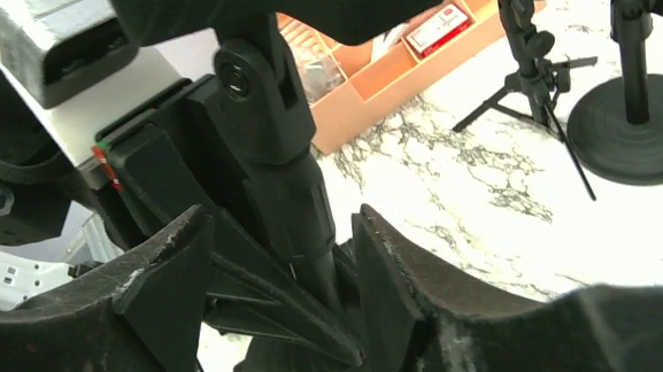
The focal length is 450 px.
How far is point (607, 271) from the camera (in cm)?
37.3
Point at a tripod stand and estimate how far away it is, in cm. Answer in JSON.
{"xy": [541, 79], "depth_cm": 38.9}
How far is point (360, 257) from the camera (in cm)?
13.8
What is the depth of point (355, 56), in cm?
57.3
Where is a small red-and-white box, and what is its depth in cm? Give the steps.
Location: (449, 22)
Endpoints: (413, 48), (463, 12)
Size in pixels = sqrt((463 - 413)^2 + (48 - 12)^2) = 62 px
True size: about 7.1 cm
Depth = focal length * true size / size in pixels = 450 * 7.1 / 62 = 51.5 cm
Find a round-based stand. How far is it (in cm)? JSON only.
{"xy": [621, 150], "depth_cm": 39.7}
